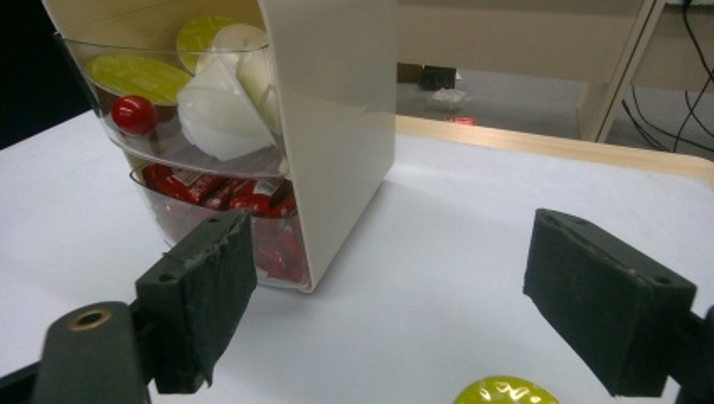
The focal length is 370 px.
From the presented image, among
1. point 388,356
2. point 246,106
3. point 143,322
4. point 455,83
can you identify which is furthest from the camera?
point 455,83

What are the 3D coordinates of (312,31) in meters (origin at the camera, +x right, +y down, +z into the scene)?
(-0.019, -0.074, 0.159)

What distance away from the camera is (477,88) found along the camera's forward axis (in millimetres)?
2189

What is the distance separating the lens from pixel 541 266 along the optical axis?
0.089m

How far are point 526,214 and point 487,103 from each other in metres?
1.918

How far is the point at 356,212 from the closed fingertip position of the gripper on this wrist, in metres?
0.154

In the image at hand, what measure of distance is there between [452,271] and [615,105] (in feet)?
5.062

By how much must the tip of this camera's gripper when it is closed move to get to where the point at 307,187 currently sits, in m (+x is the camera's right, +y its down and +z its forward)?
(-0.034, -0.014, 0.074)

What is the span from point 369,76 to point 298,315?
15.9cm

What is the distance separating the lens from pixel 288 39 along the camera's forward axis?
0.474ft

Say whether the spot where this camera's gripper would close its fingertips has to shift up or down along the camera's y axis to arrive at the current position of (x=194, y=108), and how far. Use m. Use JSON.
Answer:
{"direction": "up", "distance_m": 0.048}

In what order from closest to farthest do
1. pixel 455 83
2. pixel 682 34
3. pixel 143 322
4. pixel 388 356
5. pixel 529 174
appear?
pixel 143 322, pixel 388 356, pixel 529 174, pixel 682 34, pixel 455 83

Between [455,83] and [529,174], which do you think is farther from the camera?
[455,83]

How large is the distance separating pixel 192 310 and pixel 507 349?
0.655ft

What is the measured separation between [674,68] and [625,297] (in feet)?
5.576

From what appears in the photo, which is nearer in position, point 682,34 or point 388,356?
point 388,356

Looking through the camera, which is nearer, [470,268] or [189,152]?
[189,152]

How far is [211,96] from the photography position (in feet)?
0.526

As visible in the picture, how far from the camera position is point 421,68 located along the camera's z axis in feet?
7.188

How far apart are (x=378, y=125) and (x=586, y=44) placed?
1.436m

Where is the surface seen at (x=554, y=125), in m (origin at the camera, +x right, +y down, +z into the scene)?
(0.989, -0.381, 1.815)

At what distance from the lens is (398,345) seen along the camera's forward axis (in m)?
0.216

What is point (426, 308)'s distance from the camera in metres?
0.235

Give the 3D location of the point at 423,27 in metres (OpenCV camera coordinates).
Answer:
(0.276, -0.716, 1.498)

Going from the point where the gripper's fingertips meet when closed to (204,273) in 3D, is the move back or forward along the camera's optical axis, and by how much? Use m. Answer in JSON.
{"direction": "back", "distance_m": 0.042}

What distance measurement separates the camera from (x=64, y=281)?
264 millimetres

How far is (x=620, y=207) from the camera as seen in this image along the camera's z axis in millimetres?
305
